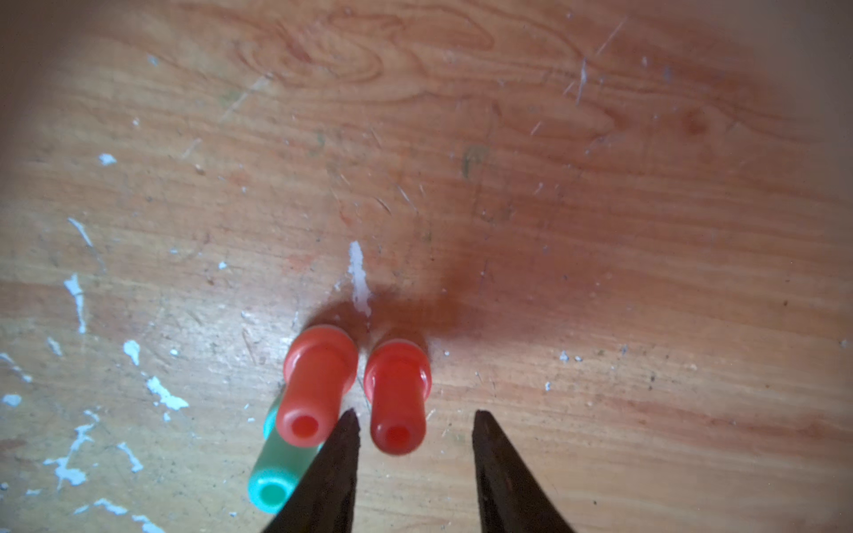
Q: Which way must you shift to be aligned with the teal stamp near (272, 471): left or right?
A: left
